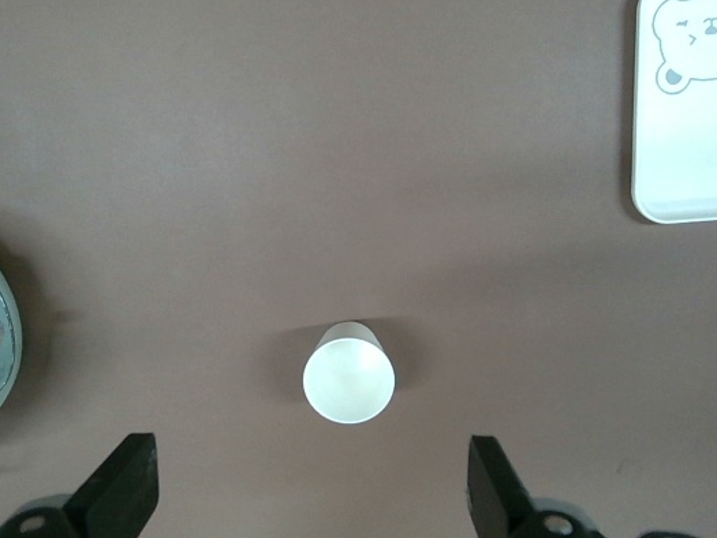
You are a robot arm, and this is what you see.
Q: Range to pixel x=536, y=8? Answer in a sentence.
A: From the viewpoint of this photo, pixel x=536, y=8 is 18.4 inches away.
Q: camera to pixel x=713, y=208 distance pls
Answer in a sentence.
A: The picture puts pixel x=713, y=208 at a depth of 19.6 inches.
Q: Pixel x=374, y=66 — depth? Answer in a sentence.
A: Seen from the camera, pixel x=374, y=66 lies at a depth of 18.7 inches.
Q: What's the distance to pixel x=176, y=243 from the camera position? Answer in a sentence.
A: From the lens, pixel x=176, y=243 is about 19.9 inches away.
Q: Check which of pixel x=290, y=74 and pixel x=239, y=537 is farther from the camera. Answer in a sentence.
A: Of pixel x=290, y=74 and pixel x=239, y=537, the one farther from the camera is pixel x=239, y=537.
